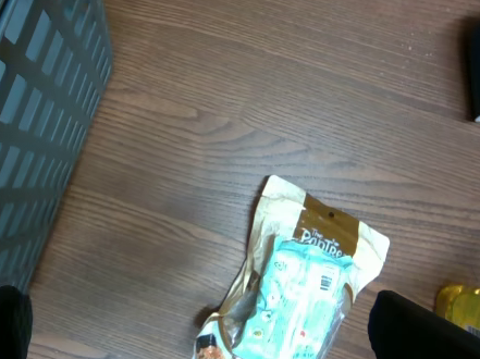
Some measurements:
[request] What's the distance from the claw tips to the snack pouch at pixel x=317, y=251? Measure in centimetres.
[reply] roughly 28.4 cm
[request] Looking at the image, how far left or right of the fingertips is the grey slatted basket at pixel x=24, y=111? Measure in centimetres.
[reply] 10.2 cm to the left
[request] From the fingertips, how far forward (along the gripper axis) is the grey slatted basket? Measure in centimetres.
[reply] roughly 14.0 cm
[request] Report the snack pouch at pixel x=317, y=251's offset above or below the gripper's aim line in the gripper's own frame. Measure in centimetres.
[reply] 14.3 cm down
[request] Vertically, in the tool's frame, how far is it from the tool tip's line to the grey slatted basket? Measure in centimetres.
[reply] 1.7 cm up
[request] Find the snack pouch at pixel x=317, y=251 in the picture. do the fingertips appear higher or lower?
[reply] lower
